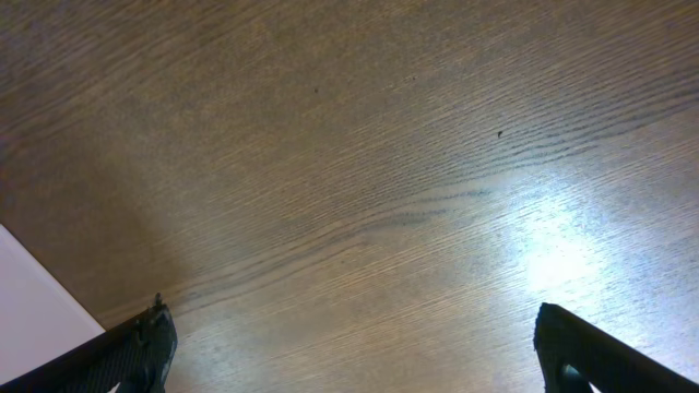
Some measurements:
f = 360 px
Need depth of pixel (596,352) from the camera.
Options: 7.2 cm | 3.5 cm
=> 7.2 cm
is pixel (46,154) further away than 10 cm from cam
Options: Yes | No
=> Yes
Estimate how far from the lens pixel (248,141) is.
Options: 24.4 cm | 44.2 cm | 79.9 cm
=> 24.4 cm
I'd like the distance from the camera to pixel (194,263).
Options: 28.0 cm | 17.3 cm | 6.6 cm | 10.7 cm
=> 28.0 cm
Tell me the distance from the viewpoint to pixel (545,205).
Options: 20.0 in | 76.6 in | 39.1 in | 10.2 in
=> 10.2 in
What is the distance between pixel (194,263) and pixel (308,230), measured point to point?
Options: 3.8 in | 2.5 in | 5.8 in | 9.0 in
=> 3.8 in
